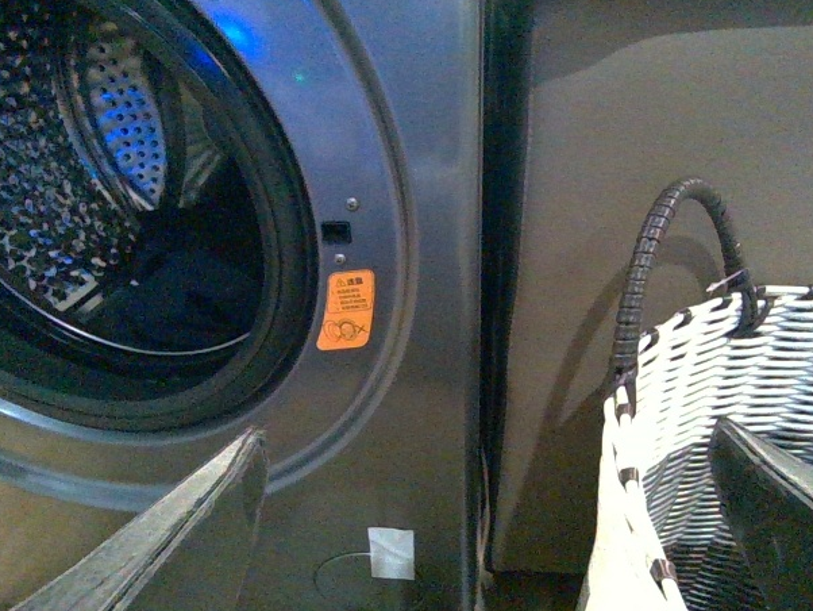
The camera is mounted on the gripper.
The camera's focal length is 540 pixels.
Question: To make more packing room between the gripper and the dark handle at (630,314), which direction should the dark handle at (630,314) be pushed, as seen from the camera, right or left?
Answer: right

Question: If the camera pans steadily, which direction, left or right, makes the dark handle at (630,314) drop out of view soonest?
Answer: left

